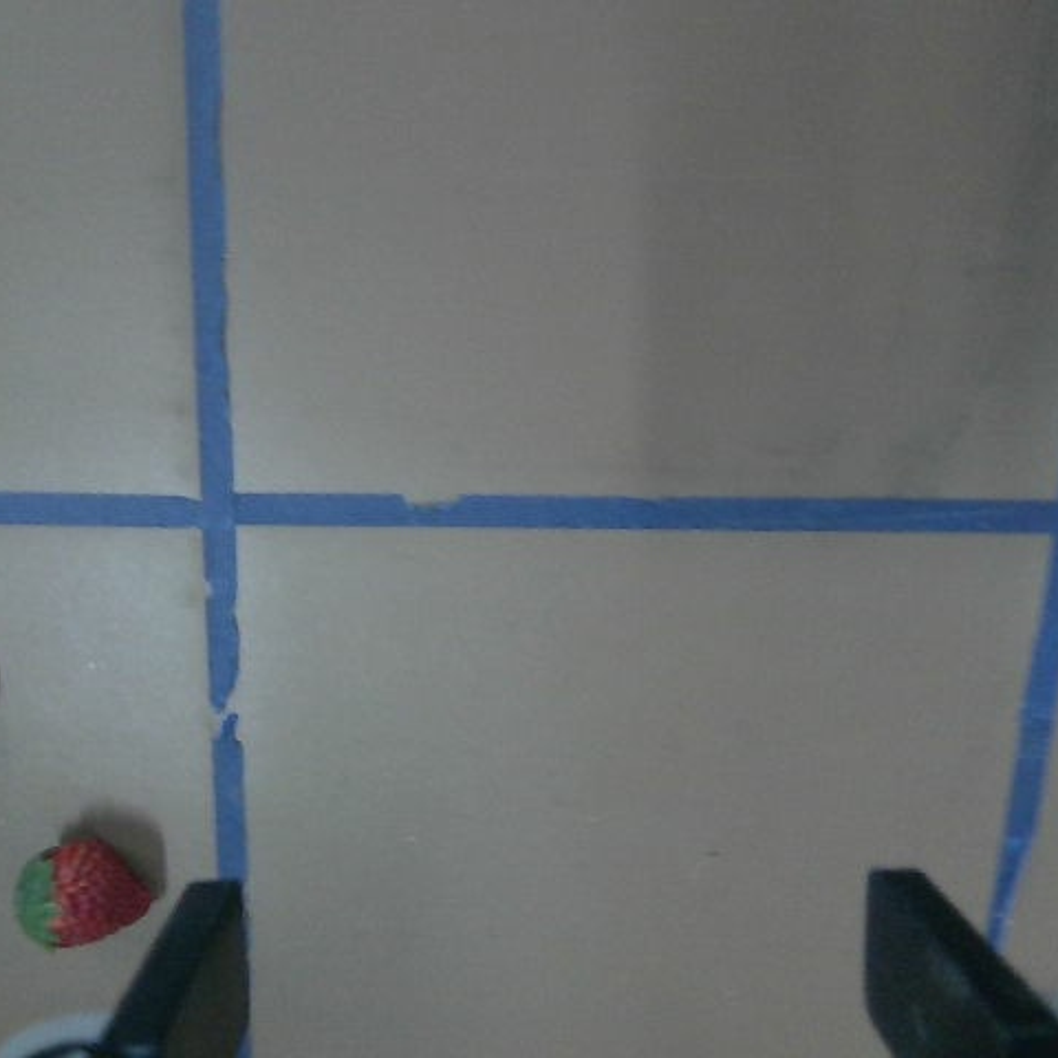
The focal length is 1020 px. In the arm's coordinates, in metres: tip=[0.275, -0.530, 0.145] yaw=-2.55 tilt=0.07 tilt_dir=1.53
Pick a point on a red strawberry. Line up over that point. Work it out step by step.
Red strawberry: pixel (78, 893)
Spot straight below the gripper: (536, 650)
Gap right in the picture: about -0.137 m
Gap up in the picture: about -0.068 m
Picture right, in the arm's axes = (cos(yaw), sin(yaw)) = (cos(-2.55), sin(-2.55)) = (-0.830, -0.558)
Picture up, in the arm's axes = (-sin(yaw), cos(yaw)) = (0.558, -0.830)
Move = gap right * picture right + gap up * picture up = -0.137 * (-0.830, -0.558) + (-0.068) * (0.558, -0.830) = (0.076, 0.133) m
Target = tip + move = (0.275, -0.530) + (0.076, 0.133) = (0.351, -0.397) m
Distance to move = sqrt(0.076^2 + 0.133^2) = 0.153 m
Already lined up (within 0.02 m)? 0.153 >= 0.02, so no
